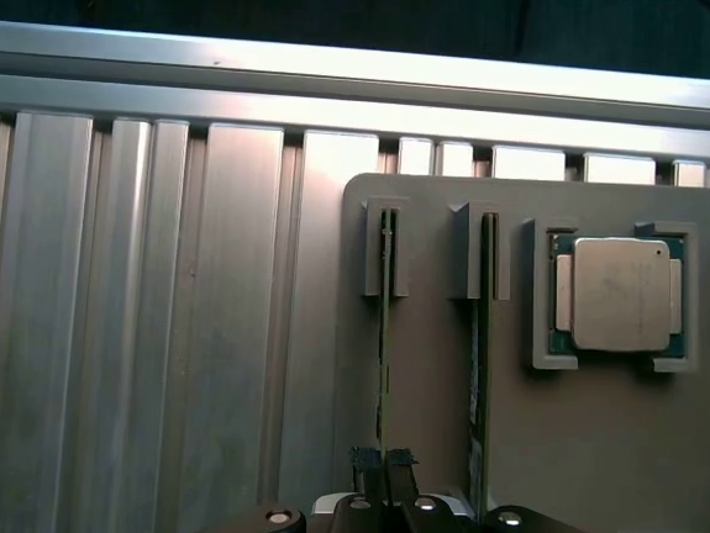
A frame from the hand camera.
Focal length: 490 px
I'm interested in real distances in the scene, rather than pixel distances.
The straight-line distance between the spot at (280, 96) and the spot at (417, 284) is 9.8 centimetres.
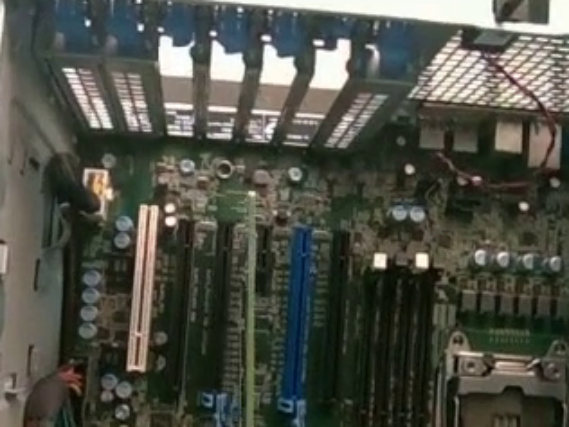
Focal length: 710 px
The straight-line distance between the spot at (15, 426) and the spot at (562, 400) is 27.9 centimetres.
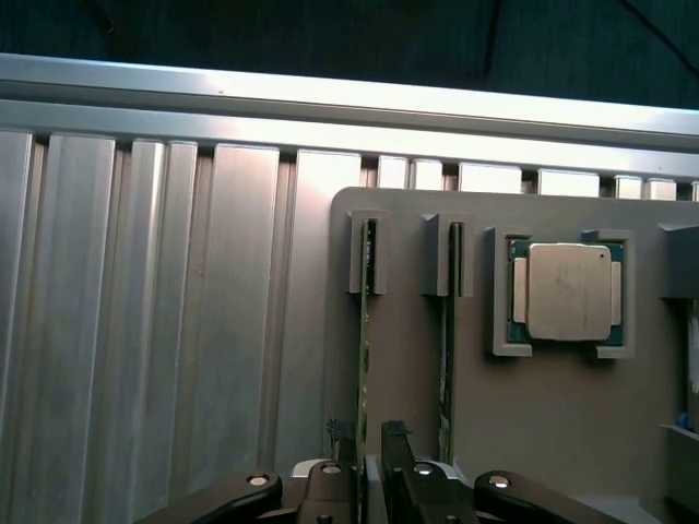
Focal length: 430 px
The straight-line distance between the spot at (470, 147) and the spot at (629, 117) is 8.4 centimetres.
